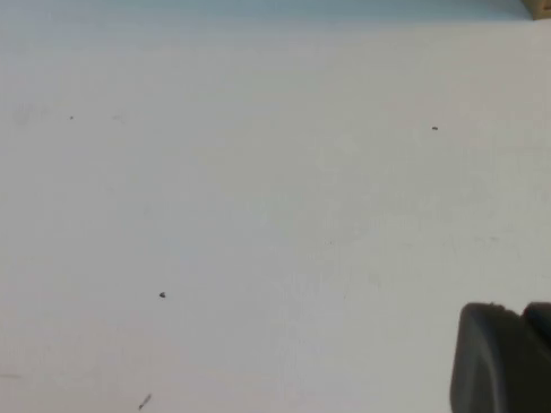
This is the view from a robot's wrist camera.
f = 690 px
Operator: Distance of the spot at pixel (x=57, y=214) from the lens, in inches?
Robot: I'd say 10.4 inches.
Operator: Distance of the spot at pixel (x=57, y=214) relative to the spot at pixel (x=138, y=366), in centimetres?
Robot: ~8.0 centimetres
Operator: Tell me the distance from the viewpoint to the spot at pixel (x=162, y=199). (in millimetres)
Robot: Somewhere near 268 millimetres.
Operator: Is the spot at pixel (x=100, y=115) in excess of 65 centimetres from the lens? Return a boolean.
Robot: false
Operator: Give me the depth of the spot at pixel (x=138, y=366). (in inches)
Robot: It's 8.4 inches away.
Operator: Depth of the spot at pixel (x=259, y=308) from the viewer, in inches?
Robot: It's 8.9 inches away.
